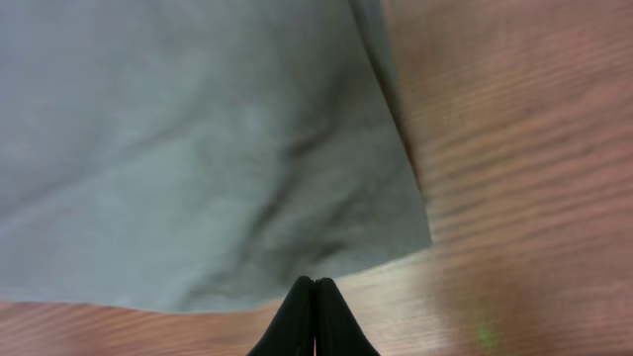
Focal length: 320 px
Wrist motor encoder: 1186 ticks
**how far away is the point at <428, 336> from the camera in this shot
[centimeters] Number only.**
21.3

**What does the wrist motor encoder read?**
The wrist motor encoder reads 1186 ticks.

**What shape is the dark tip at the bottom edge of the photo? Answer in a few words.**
A pointed triangle

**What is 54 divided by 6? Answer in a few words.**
It is 9

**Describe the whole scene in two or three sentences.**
A piece of grey fabric lies on a brown wooden surface, with soft folds and shadows across it. A black pointed gripper tip reaches in from the bottom edge. The picture is rather blurry, and the bare surface shows on the right.

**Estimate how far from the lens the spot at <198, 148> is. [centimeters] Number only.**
15.9

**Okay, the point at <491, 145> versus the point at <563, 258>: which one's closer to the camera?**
point at <491, 145>

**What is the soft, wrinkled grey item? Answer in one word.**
Cloth

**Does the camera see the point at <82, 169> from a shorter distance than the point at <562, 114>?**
No.

